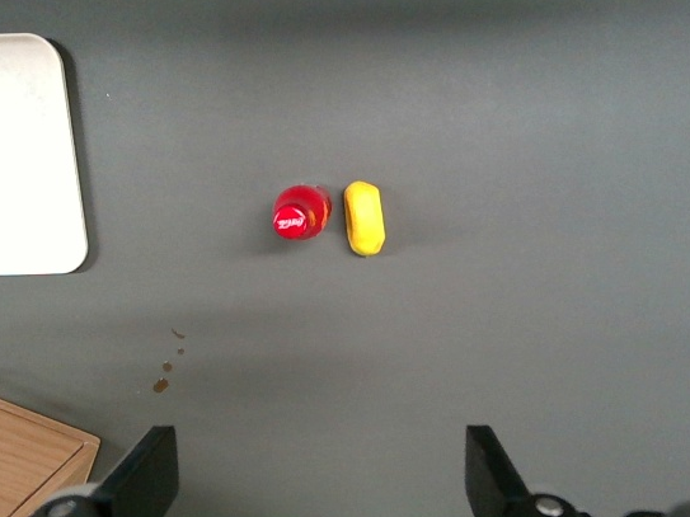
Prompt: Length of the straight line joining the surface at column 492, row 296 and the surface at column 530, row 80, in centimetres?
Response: Approx. 25.0 cm.

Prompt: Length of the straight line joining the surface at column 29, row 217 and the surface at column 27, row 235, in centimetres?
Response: Approx. 2.2 cm.

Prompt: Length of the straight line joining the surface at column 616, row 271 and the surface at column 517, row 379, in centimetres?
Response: Approx. 17.7 cm.

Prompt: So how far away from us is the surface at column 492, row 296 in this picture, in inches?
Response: Approx. 23.2 in.

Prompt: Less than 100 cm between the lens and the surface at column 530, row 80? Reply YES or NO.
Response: YES.

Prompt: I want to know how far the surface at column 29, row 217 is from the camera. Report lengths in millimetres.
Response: Approx. 576 mm.

